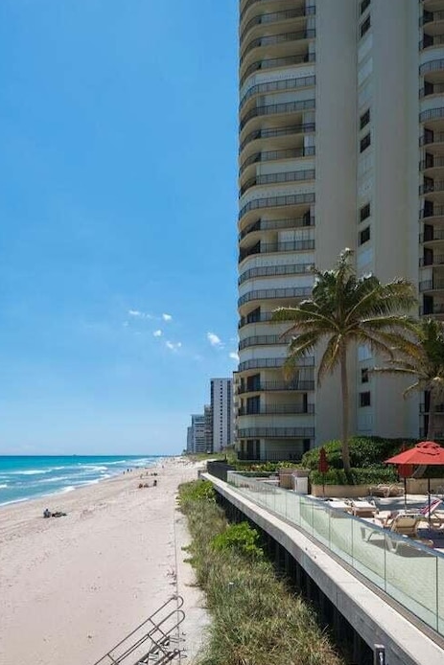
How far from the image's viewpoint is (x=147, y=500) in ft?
171

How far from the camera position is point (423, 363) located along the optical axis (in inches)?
1187

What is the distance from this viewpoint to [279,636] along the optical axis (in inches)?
417

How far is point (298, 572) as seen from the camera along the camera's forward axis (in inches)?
550

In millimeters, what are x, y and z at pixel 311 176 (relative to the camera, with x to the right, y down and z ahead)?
(7134, -12519, 44736)

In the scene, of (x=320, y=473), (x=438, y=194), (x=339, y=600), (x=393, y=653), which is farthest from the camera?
(x=438, y=194)

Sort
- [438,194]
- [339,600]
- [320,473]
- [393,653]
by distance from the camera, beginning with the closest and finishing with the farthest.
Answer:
[393,653] → [339,600] → [320,473] → [438,194]

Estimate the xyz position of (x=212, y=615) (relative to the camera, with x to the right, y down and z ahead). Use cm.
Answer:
(-25, 717, 1398)

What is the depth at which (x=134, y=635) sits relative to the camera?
1419cm

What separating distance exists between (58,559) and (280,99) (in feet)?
127

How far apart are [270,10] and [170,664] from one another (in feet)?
163

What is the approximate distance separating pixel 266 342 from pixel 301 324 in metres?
16.3

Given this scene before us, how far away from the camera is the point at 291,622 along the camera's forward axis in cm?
1116

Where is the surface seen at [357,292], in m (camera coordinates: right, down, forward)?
(6.69, -1.97, 27.77)

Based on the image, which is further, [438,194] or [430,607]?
[438,194]

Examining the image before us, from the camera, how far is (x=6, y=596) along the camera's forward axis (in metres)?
18.5

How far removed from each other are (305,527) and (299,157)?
37446mm

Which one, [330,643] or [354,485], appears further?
[354,485]

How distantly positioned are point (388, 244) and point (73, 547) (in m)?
30.3

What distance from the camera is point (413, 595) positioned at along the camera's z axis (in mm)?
7275

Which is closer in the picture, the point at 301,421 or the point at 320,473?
the point at 320,473

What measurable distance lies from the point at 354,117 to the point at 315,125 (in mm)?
3272

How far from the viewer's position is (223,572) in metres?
16.4
